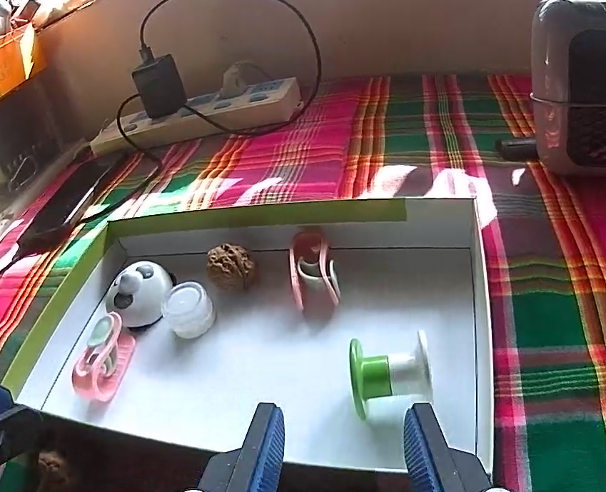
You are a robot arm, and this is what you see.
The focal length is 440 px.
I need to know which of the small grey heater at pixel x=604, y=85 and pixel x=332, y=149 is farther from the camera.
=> It's pixel x=332, y=149.
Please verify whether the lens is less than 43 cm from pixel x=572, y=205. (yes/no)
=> Yes.
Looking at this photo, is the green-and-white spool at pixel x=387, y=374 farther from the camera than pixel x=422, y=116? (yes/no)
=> No.
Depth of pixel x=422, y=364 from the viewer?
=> Roughly 15.4 cm.
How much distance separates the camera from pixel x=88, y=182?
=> I'd say 42.4 cm.
